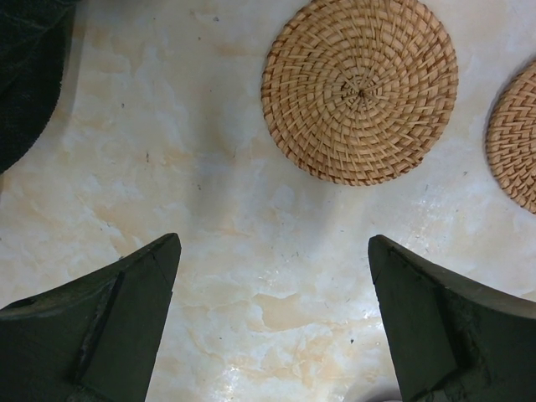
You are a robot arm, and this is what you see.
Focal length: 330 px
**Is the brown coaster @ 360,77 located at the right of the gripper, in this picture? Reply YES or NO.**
YES

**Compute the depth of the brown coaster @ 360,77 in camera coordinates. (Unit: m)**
about 0.179 m

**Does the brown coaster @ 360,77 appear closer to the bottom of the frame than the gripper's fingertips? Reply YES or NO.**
NO

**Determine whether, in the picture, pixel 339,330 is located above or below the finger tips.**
below

